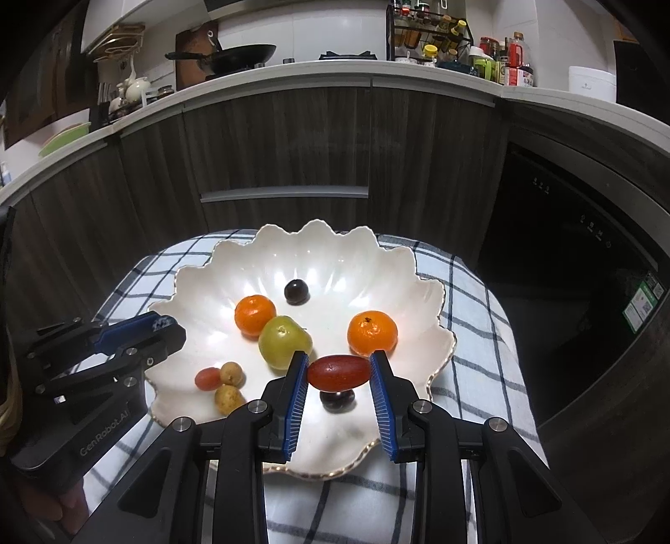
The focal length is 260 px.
(1) Assess if the point at (468, 148) is at a larger distance from the camera than the point at (281, 259). (Y/N)
Solution: Y
(2) Assess if the point at (340, 372) is at a larger distance from the camera than the point at (251, 372). (Y/N)
Solution: N
(3) Assess if the point at (429, 474) is at a larger distance from the camera than the point at (465, 188). (Y/N)
Solution: N
(4) Would you say the point at (511, 296) lies more than 90 cm from where the camera is? (Y/N)
Solution: N
(5) From the point at (429, 474), how far is the point at (340, 372), in cm? A rough figure will do.
Solution: 7 cm
(6) In the actual world, the point at (465, 188) is how far from the point at (281, 259), in cm? A rough figure will do.
Solution: 65 cm
